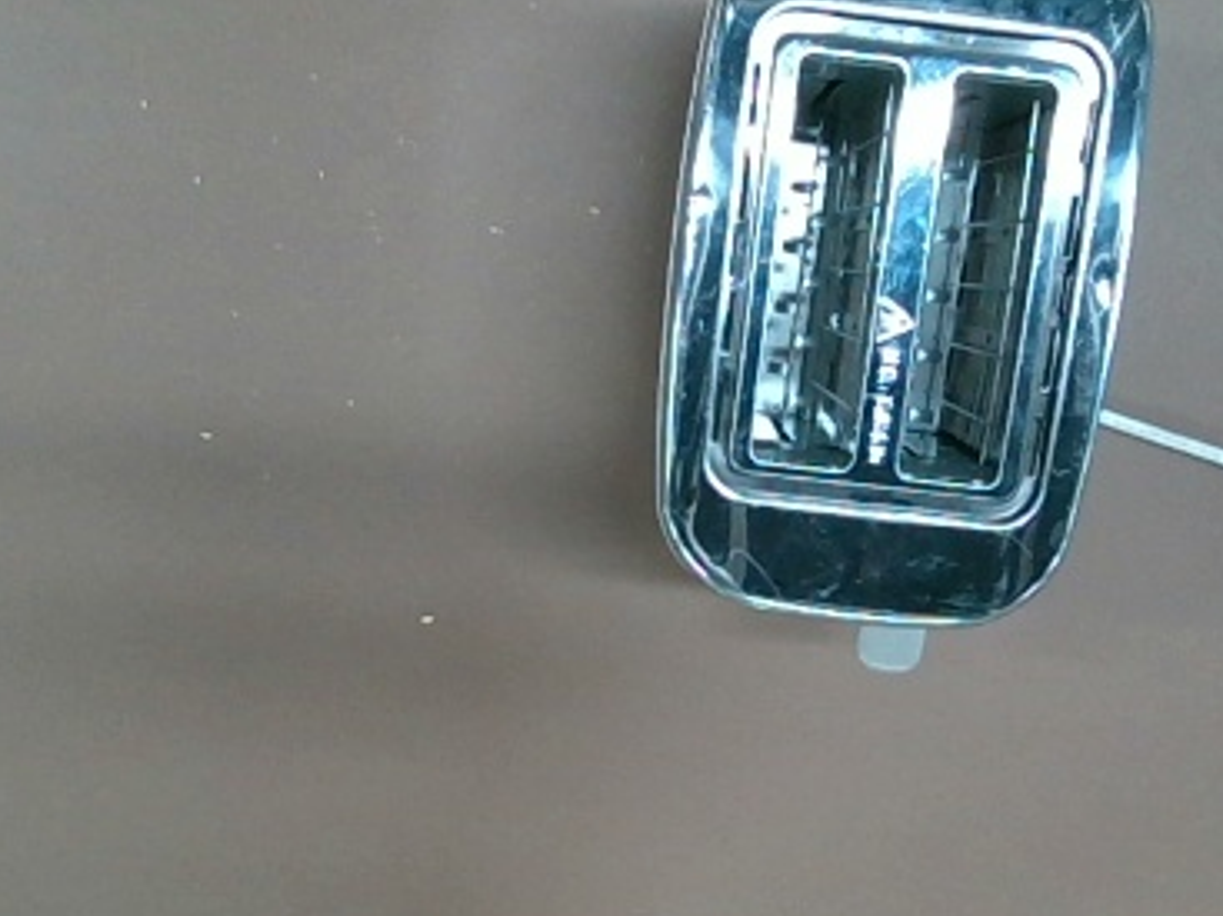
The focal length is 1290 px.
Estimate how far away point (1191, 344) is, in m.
0.621
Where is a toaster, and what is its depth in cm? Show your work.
Pixel: (908, 354)
Endpoints: (675, 232), (1122, 288)
Apparent size = sqrt((1122 - 675)^2 + (288 - 232)^2) = 450 px
Actual size: about 15.4 cm
Distance = focal length * actual size / apparent size = 1290 * 15.4 / 450 = 44.1 cm
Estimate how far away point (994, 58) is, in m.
0.426
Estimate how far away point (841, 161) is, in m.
0.474
